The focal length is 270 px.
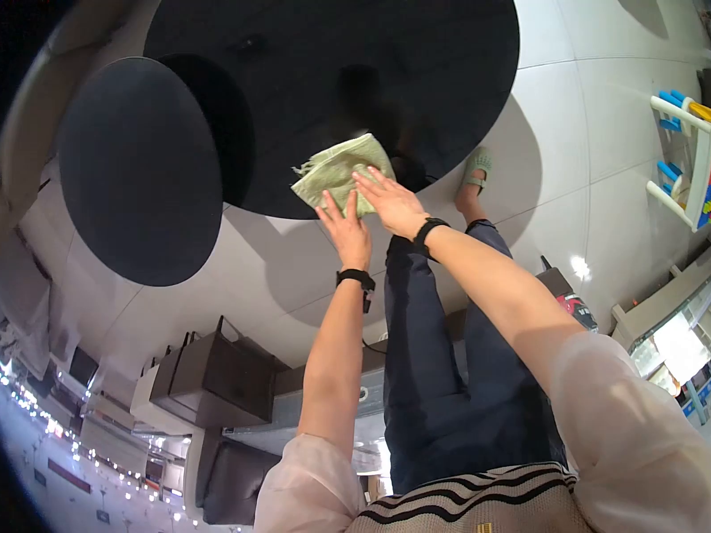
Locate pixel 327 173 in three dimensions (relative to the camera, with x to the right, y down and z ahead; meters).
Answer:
(-0.057, -0.176, 0.500)

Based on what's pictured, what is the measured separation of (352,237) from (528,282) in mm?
326

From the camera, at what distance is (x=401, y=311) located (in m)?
0.608

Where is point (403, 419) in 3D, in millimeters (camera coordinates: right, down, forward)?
(83, 291, 457)

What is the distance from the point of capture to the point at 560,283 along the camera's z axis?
0.926 m

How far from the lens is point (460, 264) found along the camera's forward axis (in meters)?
0.317

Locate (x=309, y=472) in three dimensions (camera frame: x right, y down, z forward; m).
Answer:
(-0.050, 0.189, 0.199)

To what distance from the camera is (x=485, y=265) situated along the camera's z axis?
288mm

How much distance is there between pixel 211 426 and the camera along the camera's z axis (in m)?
1.578

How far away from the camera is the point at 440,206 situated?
102.3cm

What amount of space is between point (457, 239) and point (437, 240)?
32 mm

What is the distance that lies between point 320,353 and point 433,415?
0.253 meters

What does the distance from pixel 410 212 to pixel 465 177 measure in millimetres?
549

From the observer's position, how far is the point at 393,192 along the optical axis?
1.573 feet

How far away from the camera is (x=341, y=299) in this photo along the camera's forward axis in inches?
16.62

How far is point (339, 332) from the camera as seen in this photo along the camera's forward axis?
0.369 metres
